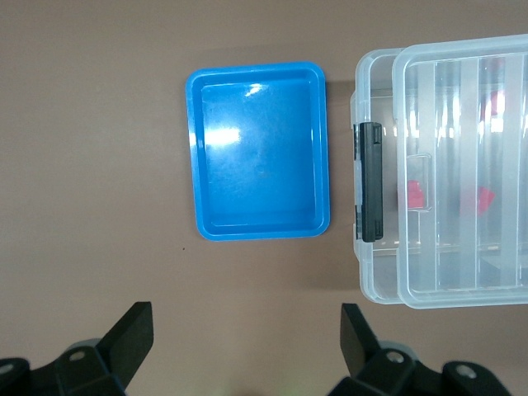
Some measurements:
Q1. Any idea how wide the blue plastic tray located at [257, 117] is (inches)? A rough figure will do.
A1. 10

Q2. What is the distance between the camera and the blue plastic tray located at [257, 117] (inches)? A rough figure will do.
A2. 25

